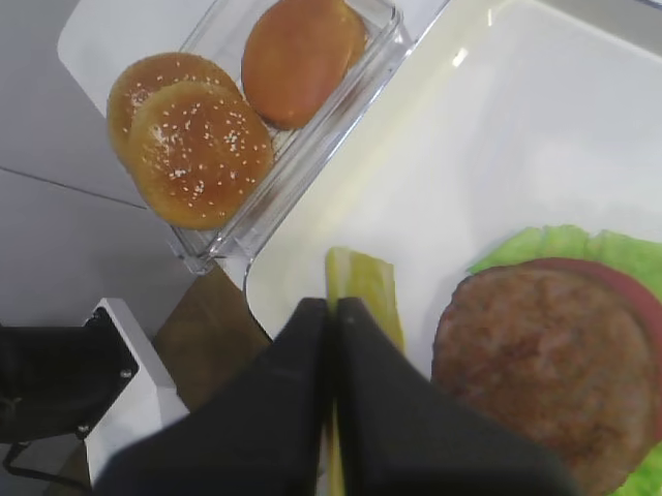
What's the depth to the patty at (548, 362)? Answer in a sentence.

The camera is separated from the patty at (548, 362) by 20.0 centimetres.

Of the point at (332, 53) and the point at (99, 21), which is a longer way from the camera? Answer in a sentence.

Given the point at (332, 53) and the point at (99, 21), the farther one from the lens is the point at (99, 21).

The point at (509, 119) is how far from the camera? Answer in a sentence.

From the viewpoint of this photo, the point at (509, 119) is 27.5 centimetres away.

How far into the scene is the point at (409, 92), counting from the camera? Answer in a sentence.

The depth of the point at (409, 92) is 30.0 centimetres.

